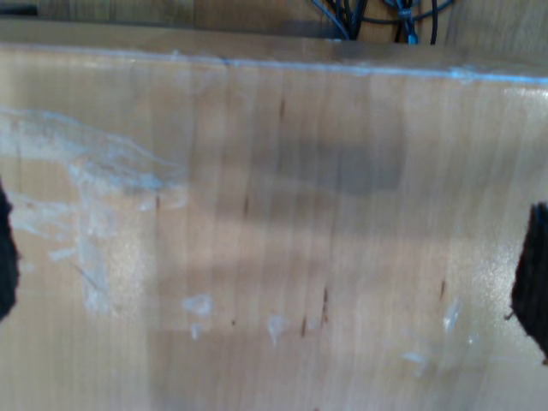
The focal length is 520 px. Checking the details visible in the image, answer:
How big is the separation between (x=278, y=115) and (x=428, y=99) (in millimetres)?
27

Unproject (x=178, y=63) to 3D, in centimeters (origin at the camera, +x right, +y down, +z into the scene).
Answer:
(-1.8, -2.5, 9.5)

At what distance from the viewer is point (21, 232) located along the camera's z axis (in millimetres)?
108

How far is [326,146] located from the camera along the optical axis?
0.324 feet

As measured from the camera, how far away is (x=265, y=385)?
4.69 inches

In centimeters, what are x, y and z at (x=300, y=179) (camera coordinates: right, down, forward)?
(0.4, -0.5, 10.1)

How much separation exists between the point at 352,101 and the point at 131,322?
6.7cm

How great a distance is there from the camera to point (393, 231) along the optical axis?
0.342 ft

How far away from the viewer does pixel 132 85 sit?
0.096 metres

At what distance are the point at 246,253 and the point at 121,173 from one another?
3.0 cm

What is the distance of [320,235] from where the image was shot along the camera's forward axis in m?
0.105

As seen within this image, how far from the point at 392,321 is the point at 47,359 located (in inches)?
3.04

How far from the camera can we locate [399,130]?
97 mm

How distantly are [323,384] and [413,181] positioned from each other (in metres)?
0.051

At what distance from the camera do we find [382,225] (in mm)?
104

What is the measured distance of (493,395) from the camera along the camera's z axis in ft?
0.388

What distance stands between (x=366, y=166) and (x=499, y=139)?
2.5cm

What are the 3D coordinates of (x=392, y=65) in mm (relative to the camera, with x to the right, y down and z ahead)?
(20, -25, 95)
